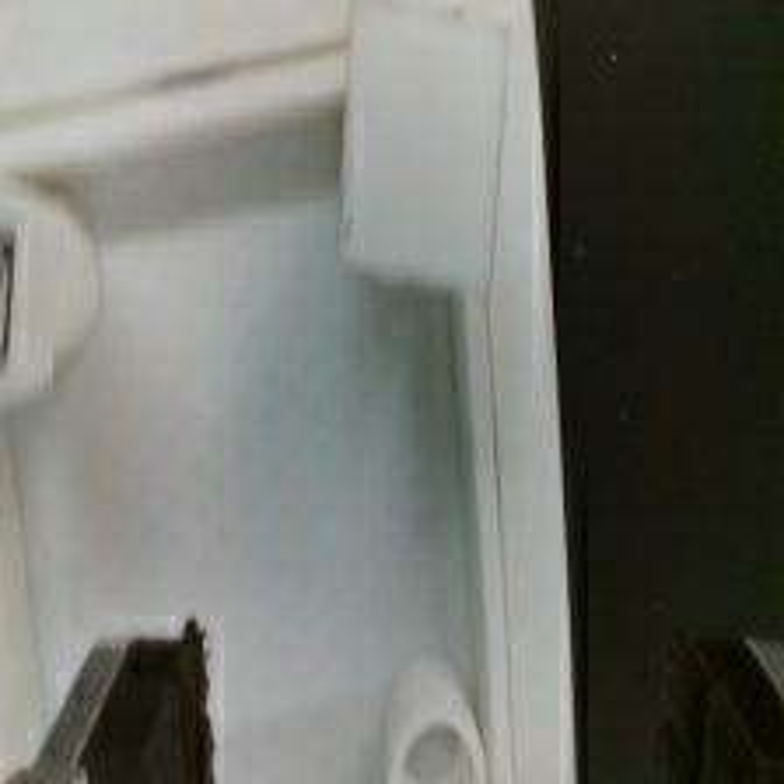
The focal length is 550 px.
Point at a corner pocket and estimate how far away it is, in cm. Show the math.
Position in the image: (428, 729)
Opposite edges: (386, 721), (474, 721)
Size in the image = 474 - 386 = 88 px
True size ≈ 3.1 cm
Depth = focal length · true size / size in the image = 550 · 3.1 / 88 = 19.4 cm
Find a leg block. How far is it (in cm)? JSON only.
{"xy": [439, 141], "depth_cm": 11.0}
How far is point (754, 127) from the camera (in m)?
0.206
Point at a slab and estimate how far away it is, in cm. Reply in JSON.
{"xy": [246, 456], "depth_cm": 19.4}
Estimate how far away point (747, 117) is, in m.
0.205
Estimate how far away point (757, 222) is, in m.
0.208
